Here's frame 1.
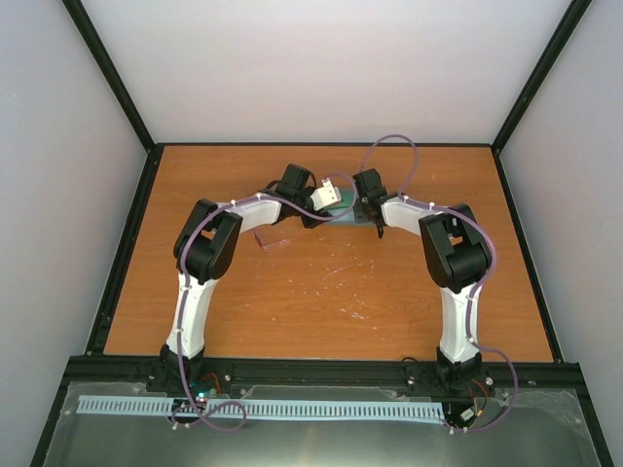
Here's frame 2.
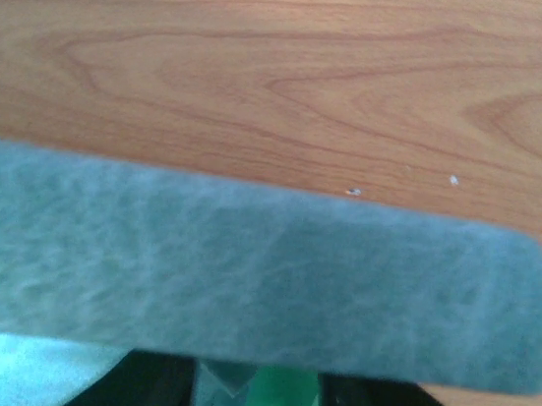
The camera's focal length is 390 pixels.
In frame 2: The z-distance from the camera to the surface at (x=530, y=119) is 5.5 in.
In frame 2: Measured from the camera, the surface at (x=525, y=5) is 5.7 in away.
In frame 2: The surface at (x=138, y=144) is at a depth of 4.5 in.
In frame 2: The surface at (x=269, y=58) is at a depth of 5.0 in.
